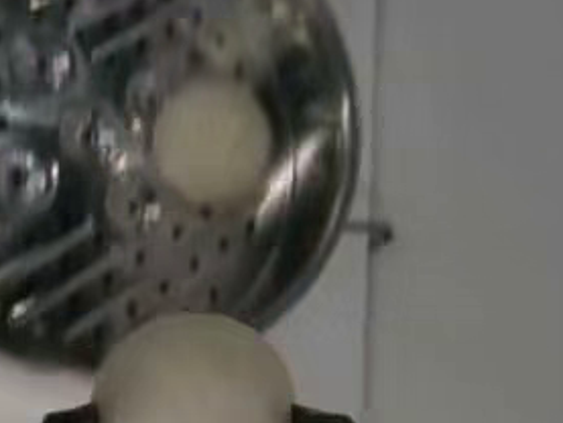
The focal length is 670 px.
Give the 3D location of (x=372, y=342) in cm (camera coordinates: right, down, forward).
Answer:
(8.5, 12.6, 65.6)

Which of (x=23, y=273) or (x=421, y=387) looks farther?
(x=421, y=387)

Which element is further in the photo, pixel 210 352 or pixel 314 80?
pixel 314 80

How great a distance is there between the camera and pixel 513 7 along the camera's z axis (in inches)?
34.02

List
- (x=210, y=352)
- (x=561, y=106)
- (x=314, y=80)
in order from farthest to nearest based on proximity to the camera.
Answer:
(x=561, y=106) → (x=314, y=80) → (x=210, y=352)

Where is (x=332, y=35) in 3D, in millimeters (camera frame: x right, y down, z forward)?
(29, -109, 442)

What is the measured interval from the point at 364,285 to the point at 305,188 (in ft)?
0.859

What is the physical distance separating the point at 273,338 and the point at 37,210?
1.029 ft

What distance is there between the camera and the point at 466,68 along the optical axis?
2.637 feet

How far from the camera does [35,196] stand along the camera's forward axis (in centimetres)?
38.2

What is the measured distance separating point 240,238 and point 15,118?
0.517 ft

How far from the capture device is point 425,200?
0.730 metres

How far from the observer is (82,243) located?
391 mm

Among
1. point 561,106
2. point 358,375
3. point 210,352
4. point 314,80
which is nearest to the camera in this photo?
point 210,352

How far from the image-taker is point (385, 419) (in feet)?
2.111

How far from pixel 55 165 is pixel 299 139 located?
154 mm

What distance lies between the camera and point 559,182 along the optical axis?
0.828 metres

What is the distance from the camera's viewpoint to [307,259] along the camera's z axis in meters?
0.402

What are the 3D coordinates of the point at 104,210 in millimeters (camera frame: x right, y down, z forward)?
(-109, -1, 402)

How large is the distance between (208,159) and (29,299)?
0.463ft

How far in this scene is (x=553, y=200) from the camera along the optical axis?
0.816m

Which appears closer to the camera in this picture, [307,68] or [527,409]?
[307,68]

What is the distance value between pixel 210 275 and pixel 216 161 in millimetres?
72
